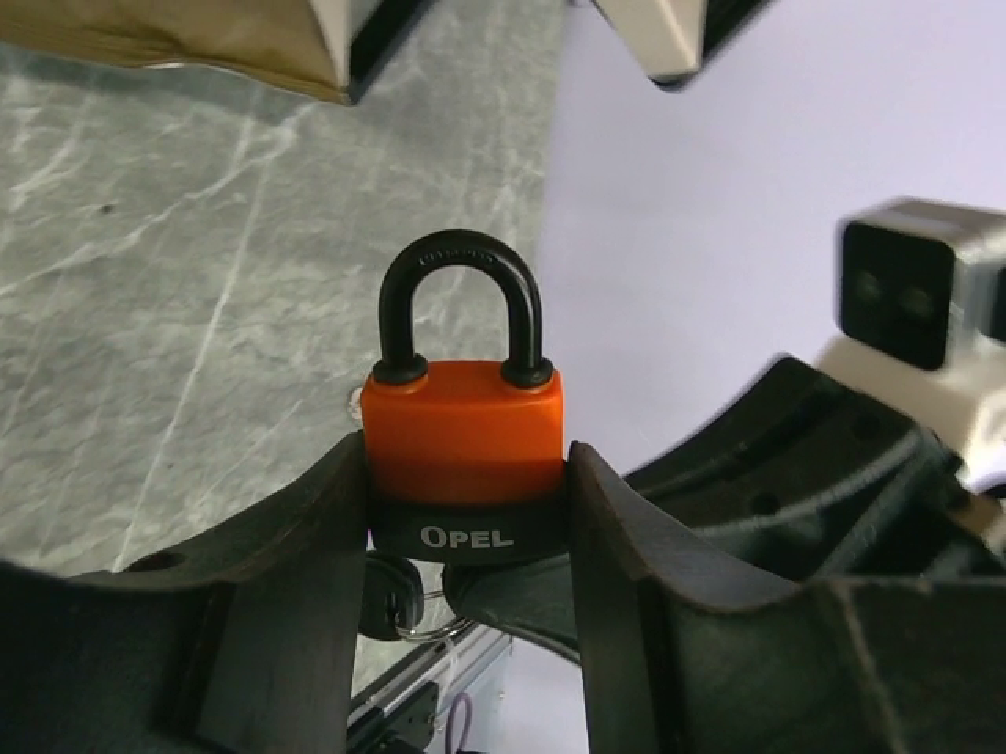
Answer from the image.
Give me a length estimate for the orange padlock.
Answer: Best guess, 69 mm.
is the orange padlock over 80 mm wide
Answer: No.
